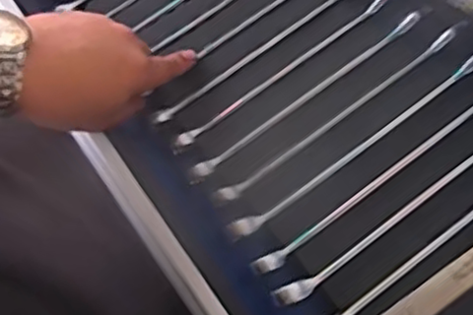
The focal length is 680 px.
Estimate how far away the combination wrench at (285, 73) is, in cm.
53.5
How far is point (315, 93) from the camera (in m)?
0.526
